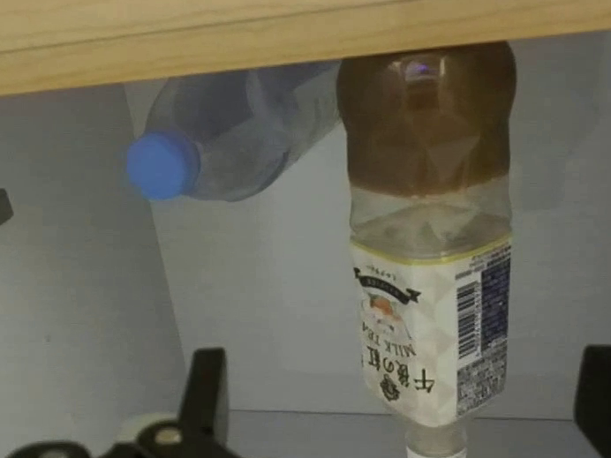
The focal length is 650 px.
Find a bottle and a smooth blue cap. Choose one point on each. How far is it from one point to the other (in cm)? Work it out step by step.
Bottle: at (426, 101), depth ≈ 24.0 cm
Smooth blue cap: at (162, 160), depth ≈ 29.1 cm
Gap across the image ≈ 10.8 cm
Depth gap = 29.1 - 24.0 = 5.1 cm
Total distance = sqrt(gap across the image^2 + depth gap^2) = sqrt(10.8^2 + 5.1^2) = 11.9 cm
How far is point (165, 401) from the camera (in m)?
0.618
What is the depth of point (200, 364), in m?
0.146
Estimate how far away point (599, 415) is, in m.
0.150
